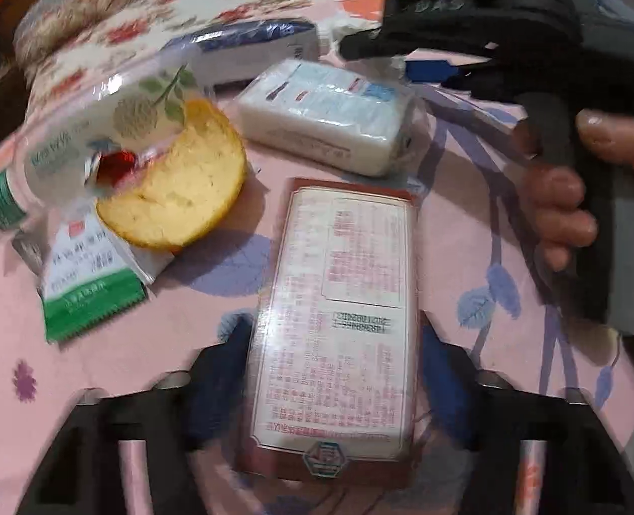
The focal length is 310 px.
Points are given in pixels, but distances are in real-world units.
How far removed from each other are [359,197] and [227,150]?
0.241 ft

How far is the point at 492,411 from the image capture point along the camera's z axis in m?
0.064

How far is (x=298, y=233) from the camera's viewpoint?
0.405 feet

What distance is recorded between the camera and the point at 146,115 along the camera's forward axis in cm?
13.9

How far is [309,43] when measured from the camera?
0.188 meters

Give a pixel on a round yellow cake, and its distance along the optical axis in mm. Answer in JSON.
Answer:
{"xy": [176, 188], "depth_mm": 151}

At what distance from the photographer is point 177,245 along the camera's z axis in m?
0.124

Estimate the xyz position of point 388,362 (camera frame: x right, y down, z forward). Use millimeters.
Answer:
(24, 36, 100)

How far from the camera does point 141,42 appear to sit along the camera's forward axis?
0.476 meters

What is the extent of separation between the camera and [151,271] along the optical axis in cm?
13.1

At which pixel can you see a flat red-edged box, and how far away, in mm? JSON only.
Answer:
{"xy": [337, 324], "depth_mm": 106}

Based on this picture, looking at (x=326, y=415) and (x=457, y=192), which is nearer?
(x=326, y=415)

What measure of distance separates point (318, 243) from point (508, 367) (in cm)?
10.6

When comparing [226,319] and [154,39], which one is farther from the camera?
[154,39]

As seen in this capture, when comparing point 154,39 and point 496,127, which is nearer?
point 496,127

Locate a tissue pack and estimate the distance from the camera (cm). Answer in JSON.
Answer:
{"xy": [332, 123], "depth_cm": 14.5}

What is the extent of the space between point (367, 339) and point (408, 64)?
192 mm

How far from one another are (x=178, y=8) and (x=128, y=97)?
827 millimetres

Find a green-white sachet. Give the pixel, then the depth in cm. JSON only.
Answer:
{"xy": [85, 289], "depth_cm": 12.3}

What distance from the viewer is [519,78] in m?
0.101

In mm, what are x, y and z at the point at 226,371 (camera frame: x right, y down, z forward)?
(-29, 36, 90)

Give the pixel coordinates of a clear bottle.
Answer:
[90, 128]
